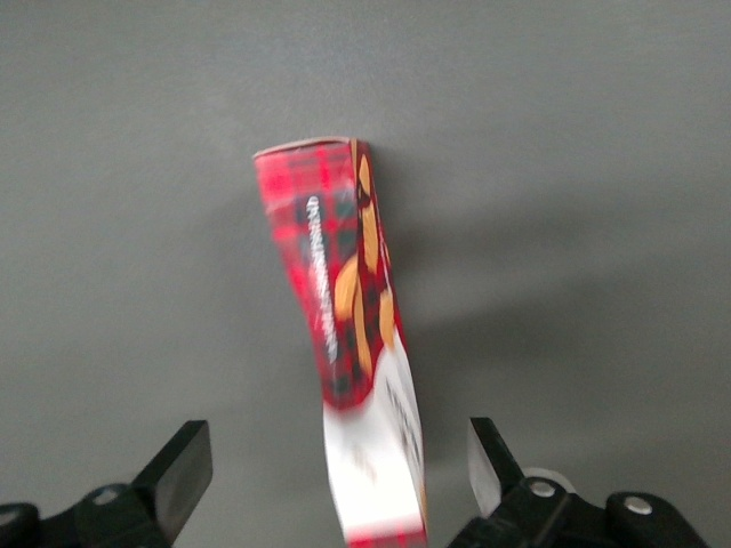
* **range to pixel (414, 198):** 0.279 metres
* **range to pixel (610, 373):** 0.301 metres
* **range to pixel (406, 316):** 0.297 metres
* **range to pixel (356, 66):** 0.263 metres
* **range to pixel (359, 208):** 0.199 metres
